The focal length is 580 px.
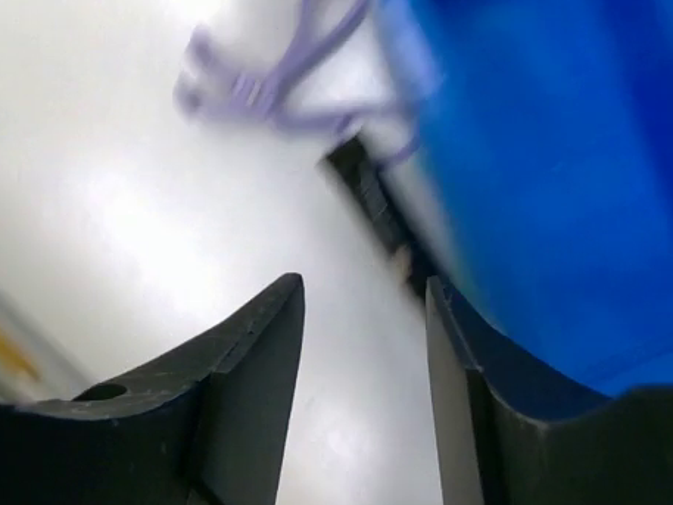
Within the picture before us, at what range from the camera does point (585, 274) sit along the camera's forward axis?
0.24 metres

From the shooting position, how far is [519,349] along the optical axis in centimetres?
9.5

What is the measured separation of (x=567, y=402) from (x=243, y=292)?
0.20 m

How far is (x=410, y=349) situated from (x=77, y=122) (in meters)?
0.18

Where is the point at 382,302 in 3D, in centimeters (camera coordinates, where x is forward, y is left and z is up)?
(25.8, -2.1, -2.2)

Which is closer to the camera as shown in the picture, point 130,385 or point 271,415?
point 130,385

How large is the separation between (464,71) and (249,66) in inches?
3.62

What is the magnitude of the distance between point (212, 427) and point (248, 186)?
0.19m

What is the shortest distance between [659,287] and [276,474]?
19.8 centimetres

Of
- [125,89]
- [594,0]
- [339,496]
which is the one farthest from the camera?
[339,496]

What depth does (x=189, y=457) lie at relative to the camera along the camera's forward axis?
67 mm

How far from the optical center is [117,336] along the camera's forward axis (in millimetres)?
269

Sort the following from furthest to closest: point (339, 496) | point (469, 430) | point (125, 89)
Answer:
point (339, 496) → point (125, 89) → point (469, 430)

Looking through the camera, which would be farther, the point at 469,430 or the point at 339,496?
the point at 339,496

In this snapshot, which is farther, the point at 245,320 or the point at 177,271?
the point at 177,271

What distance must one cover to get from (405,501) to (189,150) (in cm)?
18.6

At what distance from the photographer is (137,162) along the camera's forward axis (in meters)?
0.26

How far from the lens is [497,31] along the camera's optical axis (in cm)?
23.3

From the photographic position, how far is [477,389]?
7.7cm

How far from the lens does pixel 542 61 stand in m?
0.23

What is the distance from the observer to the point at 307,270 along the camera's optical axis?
0.26m

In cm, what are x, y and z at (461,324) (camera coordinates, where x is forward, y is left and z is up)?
(10.5, -2.3, -1.3)

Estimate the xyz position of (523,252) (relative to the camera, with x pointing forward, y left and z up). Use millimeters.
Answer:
(247, -82, 0)
